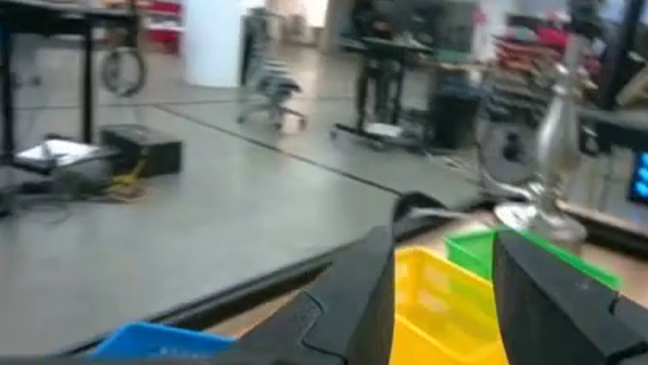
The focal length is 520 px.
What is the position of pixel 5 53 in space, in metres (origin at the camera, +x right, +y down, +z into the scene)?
(-1.467, -0.605, 2.608)

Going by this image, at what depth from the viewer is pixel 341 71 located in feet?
16.683

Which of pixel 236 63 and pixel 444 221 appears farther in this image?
pixel 236 63

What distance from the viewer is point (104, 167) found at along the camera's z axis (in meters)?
3.088

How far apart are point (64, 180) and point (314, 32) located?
284.3 cm

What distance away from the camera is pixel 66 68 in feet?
11.966

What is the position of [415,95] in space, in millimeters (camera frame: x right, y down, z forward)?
(808, -767, 4478)

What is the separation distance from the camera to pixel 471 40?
4.097 metres

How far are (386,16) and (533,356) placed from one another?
4.004 m

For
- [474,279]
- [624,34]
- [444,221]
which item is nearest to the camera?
[474,279]

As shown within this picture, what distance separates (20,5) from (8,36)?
163 millimetres

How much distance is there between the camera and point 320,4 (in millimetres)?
4906

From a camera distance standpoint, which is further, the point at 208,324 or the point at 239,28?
the point at 239,28

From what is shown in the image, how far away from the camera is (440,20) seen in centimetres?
387.9

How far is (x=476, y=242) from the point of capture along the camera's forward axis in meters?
0.594

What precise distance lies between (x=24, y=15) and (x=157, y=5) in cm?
227.0

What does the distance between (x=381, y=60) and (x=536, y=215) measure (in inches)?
136.67

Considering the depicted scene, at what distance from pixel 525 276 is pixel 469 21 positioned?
4.355 metres

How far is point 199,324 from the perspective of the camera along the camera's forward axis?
47.1 cm

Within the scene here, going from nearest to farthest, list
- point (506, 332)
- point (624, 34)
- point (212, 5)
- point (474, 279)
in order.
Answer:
point (506, 332) < point (474, 279) < point (624, 34) < point (212, 5)

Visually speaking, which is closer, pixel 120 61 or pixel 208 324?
pixel 208 324

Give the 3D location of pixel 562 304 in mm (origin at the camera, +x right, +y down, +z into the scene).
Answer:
(33, 17, 69)

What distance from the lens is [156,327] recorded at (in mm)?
371
